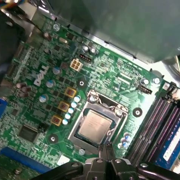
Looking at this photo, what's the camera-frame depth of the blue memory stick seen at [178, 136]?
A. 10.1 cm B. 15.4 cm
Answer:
B. 15.4 cm
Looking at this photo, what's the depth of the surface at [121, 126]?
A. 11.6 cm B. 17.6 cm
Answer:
B. 17.6 cm
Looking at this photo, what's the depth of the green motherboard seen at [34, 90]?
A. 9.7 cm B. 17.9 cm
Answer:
B. 17.9 cm
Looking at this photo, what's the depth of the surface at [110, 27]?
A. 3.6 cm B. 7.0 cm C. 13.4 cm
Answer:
C. 13.4 cm
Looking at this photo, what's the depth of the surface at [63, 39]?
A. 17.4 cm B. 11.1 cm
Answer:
A. 17.4 cm
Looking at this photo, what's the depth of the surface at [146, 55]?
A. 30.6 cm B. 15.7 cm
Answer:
B. 15.7 cm
